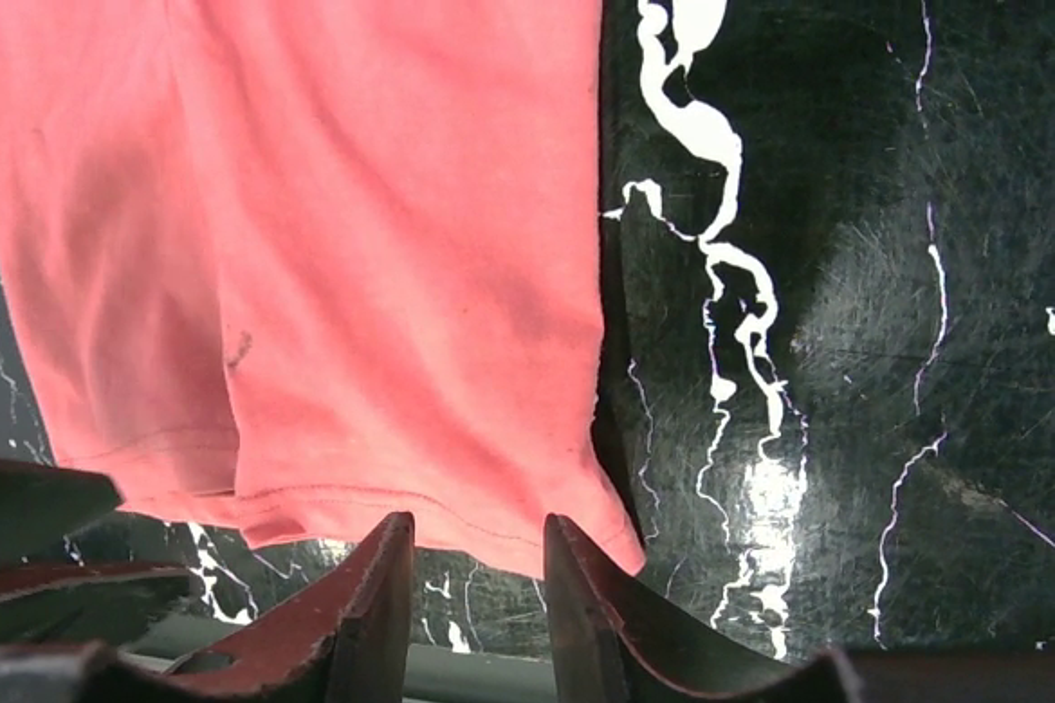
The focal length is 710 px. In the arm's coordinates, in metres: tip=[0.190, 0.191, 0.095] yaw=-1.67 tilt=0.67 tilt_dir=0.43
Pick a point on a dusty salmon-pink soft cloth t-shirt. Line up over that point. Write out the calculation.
Dusty salmon-pink soft cloth t-shirt: pixel (294, 233)
Going straight down, the gripper lands at: (560, 445)
Offset right in the picture ≈ -0.090 m
Offset up in the picture ≈ 0.059 m
Picture right, in the arm's axes = (cos(yaw), sin(yaw)) = (cos(-1.67), sin(-1.67)) = (-0.099, -0.995)
Picture up, in the arm's axes = (-sin(yaw), cos(yaw)) = (0.995, -0.099)
Move = offset right × picture right + offset up × picture up = -0.090 × (-0.099, -0.995) + 0.059 × (0.995, -0.099) = (0.068, 0.084) m
Target = tip + move = (0.190, 0.191) + (0.068, 0.084) = (0.258, 0.275) m
Distance to move = √(0.068² + 0.084²) = 0.108 m
Lined up before moving (within 0.02 m)? 0.108 ≥ 0.02, so no
